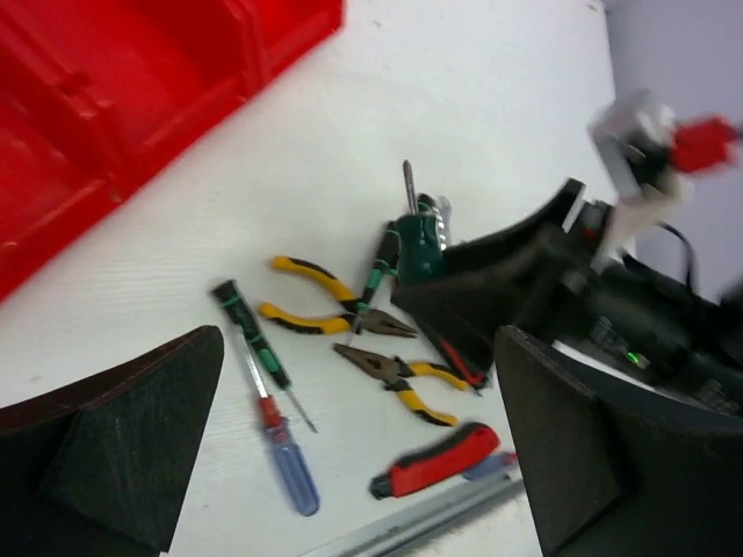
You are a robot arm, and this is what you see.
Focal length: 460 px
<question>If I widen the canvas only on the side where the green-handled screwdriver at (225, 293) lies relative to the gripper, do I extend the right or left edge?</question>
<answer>Left.</answer>
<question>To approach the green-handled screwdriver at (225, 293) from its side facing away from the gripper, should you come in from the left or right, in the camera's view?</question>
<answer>Left.</answer>
